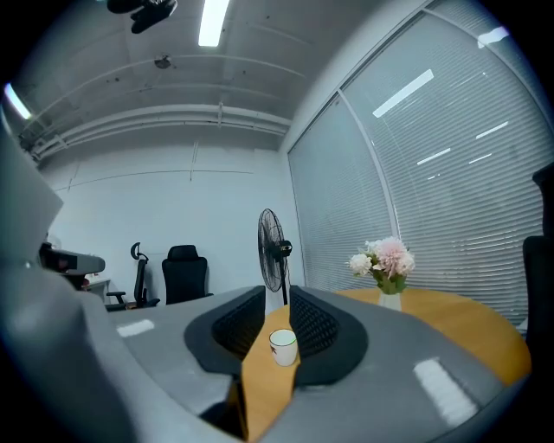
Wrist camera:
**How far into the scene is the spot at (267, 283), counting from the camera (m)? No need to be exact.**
Approx. 1.3 m.

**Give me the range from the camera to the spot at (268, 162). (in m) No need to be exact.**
Approx. 2.1 m.

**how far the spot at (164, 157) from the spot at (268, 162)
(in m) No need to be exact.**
Approx. 1.7 m.

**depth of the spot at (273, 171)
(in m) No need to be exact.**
Approx. 2.1 m.

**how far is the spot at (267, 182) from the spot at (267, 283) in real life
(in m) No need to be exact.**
Approx. 1.4 m.

